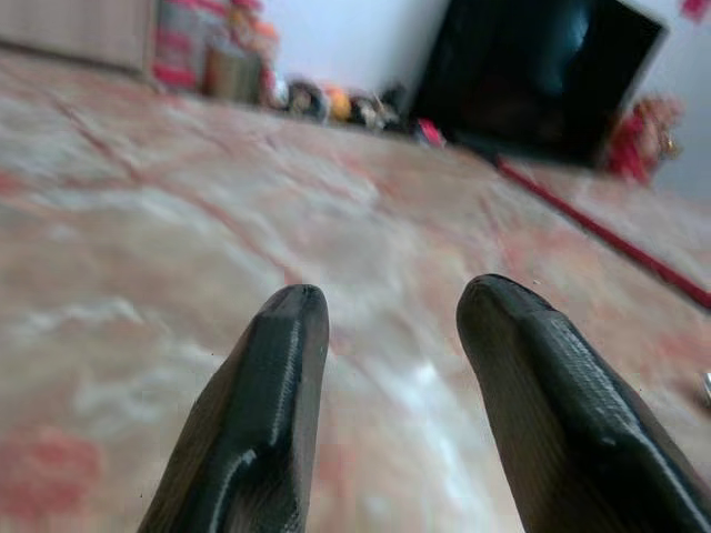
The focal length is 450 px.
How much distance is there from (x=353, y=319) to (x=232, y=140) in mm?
381

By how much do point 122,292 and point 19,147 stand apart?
24.5cm

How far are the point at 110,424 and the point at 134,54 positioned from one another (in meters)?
0.84

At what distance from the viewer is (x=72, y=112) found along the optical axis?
528 mm

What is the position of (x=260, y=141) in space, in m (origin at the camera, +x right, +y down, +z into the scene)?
(-0.140, -0.178, 0.638)

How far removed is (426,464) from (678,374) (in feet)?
1.00

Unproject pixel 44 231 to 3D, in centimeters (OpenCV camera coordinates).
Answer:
(-22.9, -2.6, 32.5)

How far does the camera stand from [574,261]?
23.09 inches

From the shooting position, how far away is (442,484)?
0.24 meters

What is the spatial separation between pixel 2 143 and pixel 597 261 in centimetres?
69.4

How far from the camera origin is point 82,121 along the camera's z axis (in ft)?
1.68

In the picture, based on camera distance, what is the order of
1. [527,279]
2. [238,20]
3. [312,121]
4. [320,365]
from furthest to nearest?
1. [238,20]
2. [312,121]
3. [527,279]
4. [320,365]

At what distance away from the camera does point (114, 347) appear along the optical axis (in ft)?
0.84

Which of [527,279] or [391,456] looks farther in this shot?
[527,279]

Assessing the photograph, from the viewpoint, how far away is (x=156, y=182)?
0.44 m

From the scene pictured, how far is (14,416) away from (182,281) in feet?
0.44

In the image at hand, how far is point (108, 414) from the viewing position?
0.22m

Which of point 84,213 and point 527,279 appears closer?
point 84,213

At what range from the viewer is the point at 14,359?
0.23 metres

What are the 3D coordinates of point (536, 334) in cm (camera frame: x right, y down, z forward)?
(2.8, 1.1, 7.1)

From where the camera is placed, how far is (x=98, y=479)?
0.636 feet

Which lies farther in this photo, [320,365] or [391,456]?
[391,456]

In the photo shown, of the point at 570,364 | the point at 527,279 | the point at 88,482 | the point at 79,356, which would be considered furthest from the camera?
the point at 527,279
